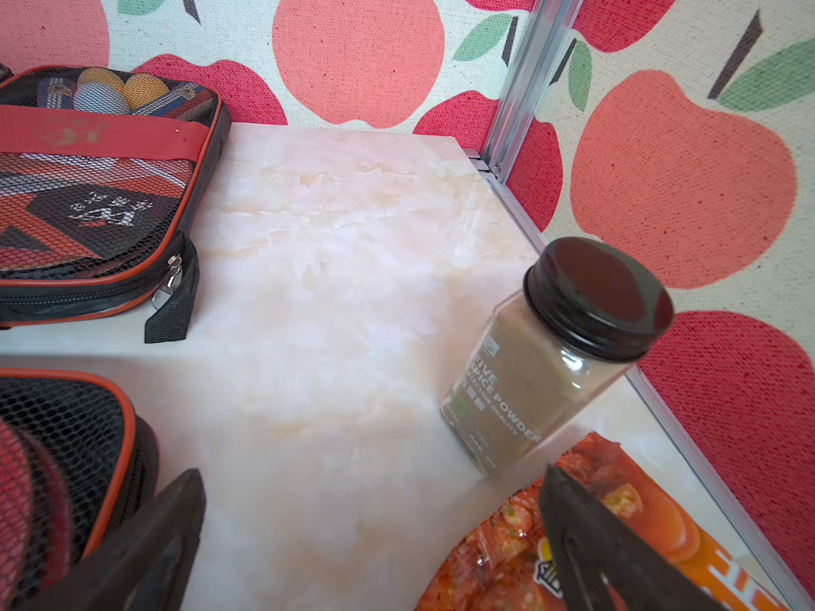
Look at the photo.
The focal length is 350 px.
- claw alignment to the snack packet seen at (513, 555): 2.3 inches right, 2.3 inches down.
- the spice jar seen at (550, 357) L-R distance from jaws: 2.4 inches right.
- depth at the spice jar seen at (550, 357): 4.6 inches.
